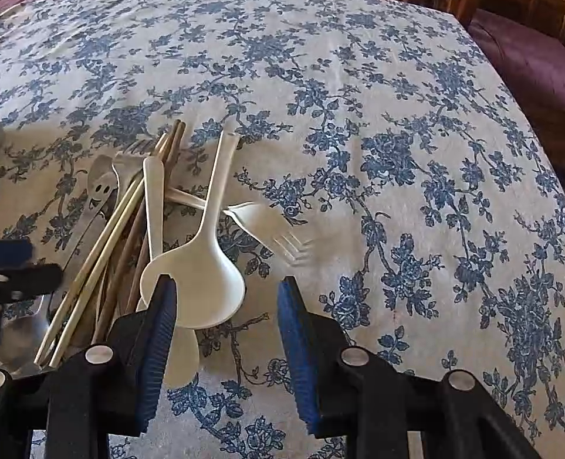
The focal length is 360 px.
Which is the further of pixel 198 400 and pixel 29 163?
pixel 29 163

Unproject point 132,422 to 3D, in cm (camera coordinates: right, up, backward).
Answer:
(-2.8, -3.9, -6.0)

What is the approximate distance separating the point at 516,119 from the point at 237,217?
352mm

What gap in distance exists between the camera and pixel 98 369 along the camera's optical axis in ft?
0.221

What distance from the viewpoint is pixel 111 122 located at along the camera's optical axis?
0.289 m

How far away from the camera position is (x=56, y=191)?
0.239 meters

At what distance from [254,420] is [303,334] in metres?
0.098

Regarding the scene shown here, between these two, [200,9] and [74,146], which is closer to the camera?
[74,146]

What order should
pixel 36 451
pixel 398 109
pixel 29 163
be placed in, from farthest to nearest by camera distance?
pixel 398 109 > pixel 29 163 > pixel 36 451

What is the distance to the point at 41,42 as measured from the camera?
408 mm

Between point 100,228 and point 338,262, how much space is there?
159 millimetres

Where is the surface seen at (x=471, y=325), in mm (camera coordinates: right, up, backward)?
(120, -61, -201)

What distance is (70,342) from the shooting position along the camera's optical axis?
169mm

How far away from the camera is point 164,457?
0.146 meters

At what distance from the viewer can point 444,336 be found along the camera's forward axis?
0.196 meters

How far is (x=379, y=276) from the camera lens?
219 millimetres

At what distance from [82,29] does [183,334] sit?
50.9 cm

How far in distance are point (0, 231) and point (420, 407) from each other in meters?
0.281

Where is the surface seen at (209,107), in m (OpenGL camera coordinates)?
(-0.064, 0.110, -0.309)

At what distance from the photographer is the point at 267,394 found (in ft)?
0.566

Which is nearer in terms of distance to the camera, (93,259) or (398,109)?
(93,259)

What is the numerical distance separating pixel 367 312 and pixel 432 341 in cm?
4.5

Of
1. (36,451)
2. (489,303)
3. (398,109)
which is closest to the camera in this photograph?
(36,451)
